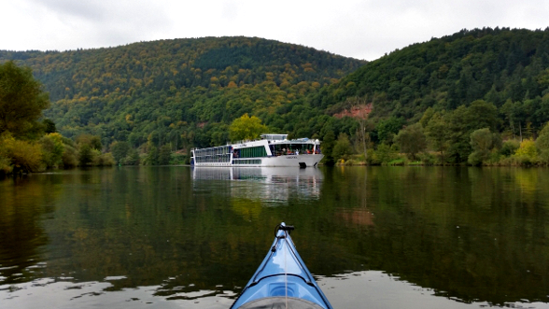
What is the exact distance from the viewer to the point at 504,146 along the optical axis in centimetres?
7335

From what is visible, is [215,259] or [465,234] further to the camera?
[465,234]

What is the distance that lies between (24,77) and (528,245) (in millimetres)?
45829

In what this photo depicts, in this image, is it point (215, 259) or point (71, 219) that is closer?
point (215, 259)

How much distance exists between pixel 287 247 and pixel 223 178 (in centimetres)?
3748

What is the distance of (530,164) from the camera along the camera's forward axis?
69.0 m

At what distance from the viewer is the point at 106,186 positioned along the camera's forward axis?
32162mm

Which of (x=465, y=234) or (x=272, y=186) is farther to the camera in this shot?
(x=272, y=186)

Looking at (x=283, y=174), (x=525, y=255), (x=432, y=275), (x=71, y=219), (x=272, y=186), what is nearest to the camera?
(x=432, y=275)

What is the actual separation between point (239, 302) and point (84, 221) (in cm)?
1144

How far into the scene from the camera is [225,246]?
1067 cm

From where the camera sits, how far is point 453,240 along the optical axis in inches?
452

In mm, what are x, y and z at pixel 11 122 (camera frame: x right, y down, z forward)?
(-25478, -3074, 41892)

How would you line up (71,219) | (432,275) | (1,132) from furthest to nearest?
(1,132) → (71,219) → (432,275)

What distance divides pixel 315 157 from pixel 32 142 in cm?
4342

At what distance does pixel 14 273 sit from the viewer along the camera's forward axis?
8.58 metres

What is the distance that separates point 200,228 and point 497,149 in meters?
71.0

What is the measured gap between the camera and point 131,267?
8.96 meters

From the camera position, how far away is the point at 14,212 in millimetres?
16931

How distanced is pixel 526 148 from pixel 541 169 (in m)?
15.4

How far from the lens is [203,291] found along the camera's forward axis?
287 inches

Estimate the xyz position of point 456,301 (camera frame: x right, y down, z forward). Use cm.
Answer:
(290, 235, 694)

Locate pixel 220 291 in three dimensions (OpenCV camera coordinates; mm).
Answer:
(-904, 2311, 7289)
